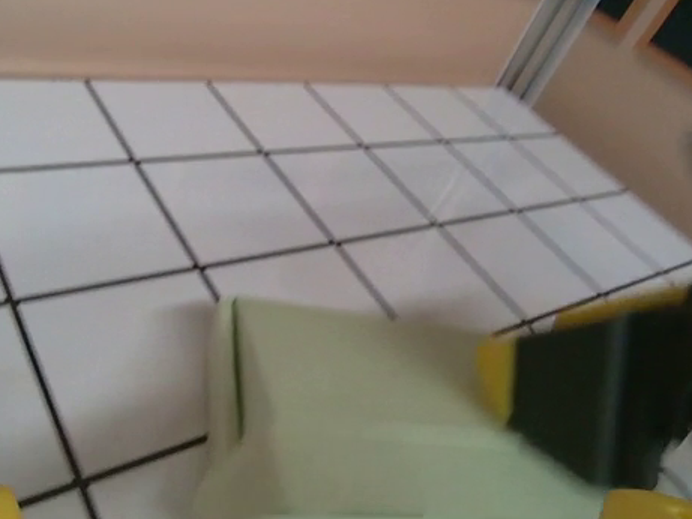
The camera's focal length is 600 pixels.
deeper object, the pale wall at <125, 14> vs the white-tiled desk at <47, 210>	the pale wall
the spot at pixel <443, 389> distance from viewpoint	0.236 m
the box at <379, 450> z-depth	0.203 m
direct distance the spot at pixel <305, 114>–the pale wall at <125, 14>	0.160 m
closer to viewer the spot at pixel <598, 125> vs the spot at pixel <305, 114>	the spot at pixel <305, 114>
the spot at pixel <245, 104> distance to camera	0.488 m
